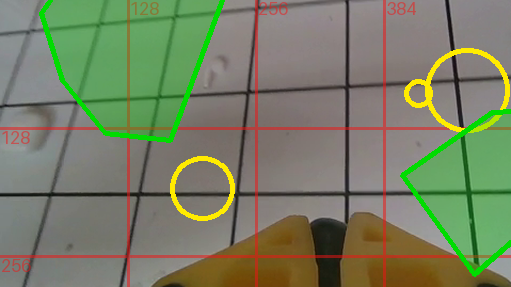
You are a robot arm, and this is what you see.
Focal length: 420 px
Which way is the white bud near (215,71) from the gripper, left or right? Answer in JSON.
{"estimate": "left"}
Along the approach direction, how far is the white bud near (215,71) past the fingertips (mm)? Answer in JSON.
{"estimate_mm": 332}
